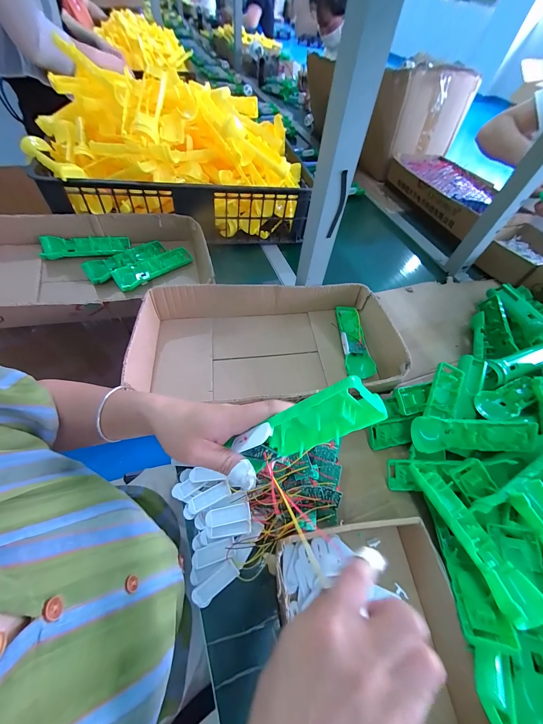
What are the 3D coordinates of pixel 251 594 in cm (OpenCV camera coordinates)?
(-2.4, 28.1, 31.7)

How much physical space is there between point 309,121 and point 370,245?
821 millimetres

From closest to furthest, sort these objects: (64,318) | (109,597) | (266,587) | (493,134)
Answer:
(109,597) → (266,587) → (64,318) → (493,134)

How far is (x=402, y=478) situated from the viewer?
0.380 meters

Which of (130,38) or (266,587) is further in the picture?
(130,38)

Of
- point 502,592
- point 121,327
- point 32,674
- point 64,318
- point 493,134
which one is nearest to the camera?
point 32,674

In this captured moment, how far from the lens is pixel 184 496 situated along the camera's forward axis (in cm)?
35.6

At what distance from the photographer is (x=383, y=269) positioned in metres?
1.251

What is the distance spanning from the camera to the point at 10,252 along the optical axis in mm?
531

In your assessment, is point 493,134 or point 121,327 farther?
point 493,134

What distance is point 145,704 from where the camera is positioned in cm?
18.2

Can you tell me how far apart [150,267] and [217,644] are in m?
0.609

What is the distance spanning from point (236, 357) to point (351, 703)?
406 mm

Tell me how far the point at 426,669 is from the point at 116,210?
76.6 cm

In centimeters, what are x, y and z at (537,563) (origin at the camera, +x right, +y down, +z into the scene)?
(27.6, 20.9, 27.3)

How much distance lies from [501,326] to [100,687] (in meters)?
0.743

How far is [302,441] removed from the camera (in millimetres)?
214

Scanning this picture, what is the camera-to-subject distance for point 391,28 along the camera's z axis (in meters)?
0.264

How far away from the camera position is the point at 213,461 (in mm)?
211

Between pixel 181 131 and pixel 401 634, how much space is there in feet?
2.642

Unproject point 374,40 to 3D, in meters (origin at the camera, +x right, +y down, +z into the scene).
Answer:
(0.104, -0.324, 0.265)

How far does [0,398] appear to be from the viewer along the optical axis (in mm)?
205

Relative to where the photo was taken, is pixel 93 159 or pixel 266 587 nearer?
pixel 266 587
